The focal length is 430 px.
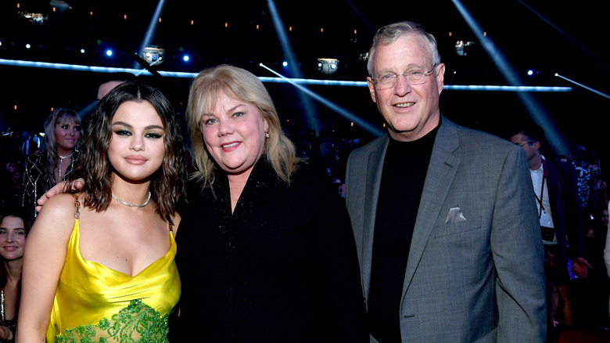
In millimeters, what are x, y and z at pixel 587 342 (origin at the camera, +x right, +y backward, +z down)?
(1173, -1778, 709)

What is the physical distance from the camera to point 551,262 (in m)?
3.77

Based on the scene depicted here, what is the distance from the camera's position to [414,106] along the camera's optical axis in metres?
1.67

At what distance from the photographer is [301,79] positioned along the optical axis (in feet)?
48.9

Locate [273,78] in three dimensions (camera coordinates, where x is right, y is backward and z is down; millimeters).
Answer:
(-1071, -14500, -3135)

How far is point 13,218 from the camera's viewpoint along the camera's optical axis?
3.18 m

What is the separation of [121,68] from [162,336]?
12.1m

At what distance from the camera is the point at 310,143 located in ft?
30.8

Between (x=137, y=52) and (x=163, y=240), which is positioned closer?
(x=163, y=240)

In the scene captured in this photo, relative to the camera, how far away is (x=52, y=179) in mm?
3404

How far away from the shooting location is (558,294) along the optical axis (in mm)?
3859

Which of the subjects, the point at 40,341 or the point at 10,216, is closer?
the point at 40,341

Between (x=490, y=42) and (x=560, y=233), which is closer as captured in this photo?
(x=560, y=233)

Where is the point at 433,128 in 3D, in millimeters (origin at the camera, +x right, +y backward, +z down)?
(522, -1738, -176)

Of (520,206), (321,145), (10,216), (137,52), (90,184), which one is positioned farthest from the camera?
(137,52)

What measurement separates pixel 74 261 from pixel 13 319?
1924 millimetres

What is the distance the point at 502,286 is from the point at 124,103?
1.58 metres

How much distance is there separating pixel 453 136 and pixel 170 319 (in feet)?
4.75

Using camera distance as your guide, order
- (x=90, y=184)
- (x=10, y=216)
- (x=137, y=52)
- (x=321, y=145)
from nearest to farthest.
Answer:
(x=90, y=184) < (x=10, y=216) < (x=321, y=145) < (x=137, y=52)

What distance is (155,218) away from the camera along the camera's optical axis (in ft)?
6.32

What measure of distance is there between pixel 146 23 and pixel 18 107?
15.8 feet

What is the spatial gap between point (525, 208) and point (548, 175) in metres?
2.74

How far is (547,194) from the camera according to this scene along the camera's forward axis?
383 centimetres
